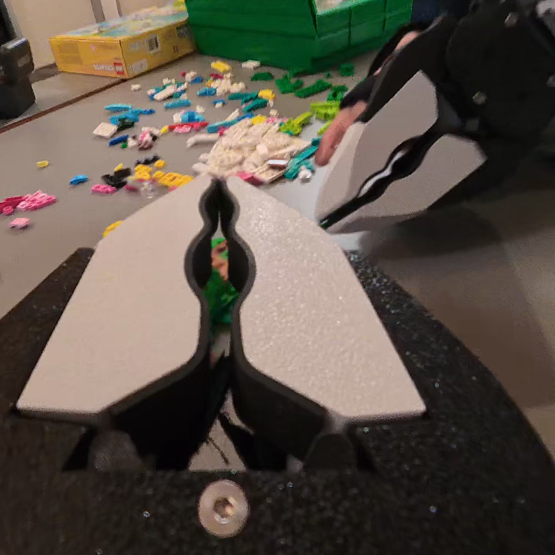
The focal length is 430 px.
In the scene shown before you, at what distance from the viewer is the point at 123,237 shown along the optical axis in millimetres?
94

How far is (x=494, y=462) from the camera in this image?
6.7 centimetres

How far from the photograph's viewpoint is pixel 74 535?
5.0 centimetres

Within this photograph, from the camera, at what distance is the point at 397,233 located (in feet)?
0.928

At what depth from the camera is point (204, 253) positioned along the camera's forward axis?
0.101m

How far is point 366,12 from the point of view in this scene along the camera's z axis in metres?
0.537

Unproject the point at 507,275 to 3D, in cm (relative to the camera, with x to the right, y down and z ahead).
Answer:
(12.1, -0.6, 25.3)

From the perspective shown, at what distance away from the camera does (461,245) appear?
273 mm

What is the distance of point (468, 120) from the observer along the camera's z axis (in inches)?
9.45

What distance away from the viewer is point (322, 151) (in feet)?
0.837

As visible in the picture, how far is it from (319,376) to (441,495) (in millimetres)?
21

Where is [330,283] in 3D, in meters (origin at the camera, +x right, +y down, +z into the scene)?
(0.010, 0.000, 0.090)

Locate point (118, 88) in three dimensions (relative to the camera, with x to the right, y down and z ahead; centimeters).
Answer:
(-23.6, -28.1, 56.8)
